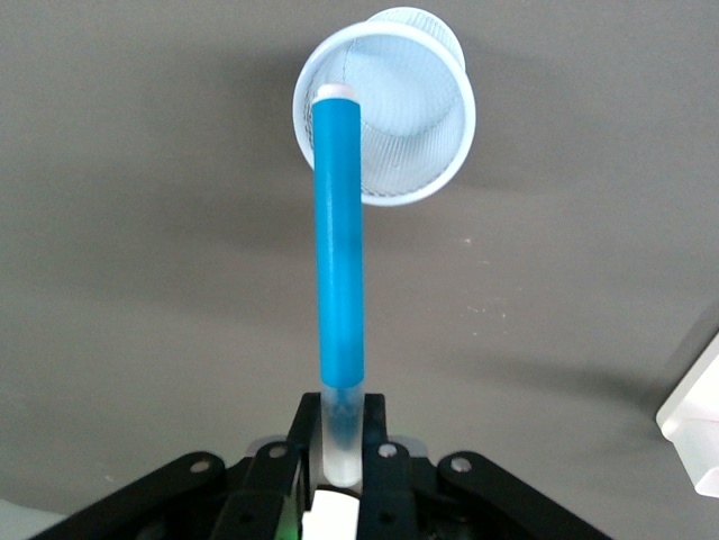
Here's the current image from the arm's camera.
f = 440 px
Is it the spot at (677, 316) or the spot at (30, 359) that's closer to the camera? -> the spot at (677, 316)
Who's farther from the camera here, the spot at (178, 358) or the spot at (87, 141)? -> the spot at (178, 358)
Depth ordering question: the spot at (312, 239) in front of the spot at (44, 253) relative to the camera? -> yes
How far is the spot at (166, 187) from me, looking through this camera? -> 0.370 meters
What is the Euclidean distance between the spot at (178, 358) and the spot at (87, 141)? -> 0.252 meters
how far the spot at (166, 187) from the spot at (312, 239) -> 0.132 meters
